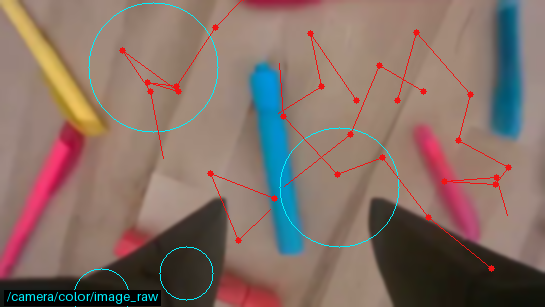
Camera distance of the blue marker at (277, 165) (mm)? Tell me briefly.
202 mm.
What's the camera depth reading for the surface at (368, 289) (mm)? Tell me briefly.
Roughly 235 mm.
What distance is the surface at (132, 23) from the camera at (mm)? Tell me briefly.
About 198 mm.
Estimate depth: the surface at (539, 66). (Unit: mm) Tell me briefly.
Its depth is about 204 mm.
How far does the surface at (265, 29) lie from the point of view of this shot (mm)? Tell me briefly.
Approximately 199 mm.
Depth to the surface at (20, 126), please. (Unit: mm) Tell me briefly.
Around 211 mm.
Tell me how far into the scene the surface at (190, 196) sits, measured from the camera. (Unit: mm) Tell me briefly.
Maybe 220 mm.
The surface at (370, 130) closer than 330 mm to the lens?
Yes
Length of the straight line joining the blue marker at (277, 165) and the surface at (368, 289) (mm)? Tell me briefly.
Around 119 mm.
